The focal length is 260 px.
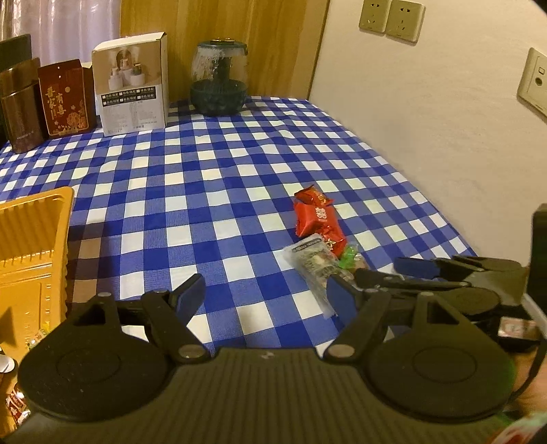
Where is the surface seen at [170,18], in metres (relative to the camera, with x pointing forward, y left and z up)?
(0.405, 0.210, 0.435)

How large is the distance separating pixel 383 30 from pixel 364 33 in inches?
2.47

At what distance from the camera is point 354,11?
42.8 cm

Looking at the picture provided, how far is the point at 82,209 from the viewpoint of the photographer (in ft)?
0.911

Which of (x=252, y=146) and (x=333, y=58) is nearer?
(x=252, y=146)

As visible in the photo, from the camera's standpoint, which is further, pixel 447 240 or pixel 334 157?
pixel 334 157

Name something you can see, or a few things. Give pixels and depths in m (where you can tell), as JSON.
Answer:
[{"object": "dark glass jar", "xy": [219, 83]}, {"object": "white carton", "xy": [132, 85], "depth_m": 0.372}, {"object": "orange ribbed plastic tray", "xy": [32, 246]}]

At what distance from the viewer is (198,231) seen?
28.0 centimetres

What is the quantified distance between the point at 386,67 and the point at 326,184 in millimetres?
298

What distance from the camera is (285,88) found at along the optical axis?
64.6 centimetres

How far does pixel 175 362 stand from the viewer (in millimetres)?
56

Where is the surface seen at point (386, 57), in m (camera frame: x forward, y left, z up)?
(0.402, -0.244, 0.321)

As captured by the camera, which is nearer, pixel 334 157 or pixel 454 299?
pixel 454 299

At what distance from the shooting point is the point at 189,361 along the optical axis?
0.185ft

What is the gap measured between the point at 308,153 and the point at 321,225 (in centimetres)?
20.4

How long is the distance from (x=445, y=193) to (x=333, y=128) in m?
0.296

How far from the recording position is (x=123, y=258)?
238 millimetres

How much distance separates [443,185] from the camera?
1.177 ft
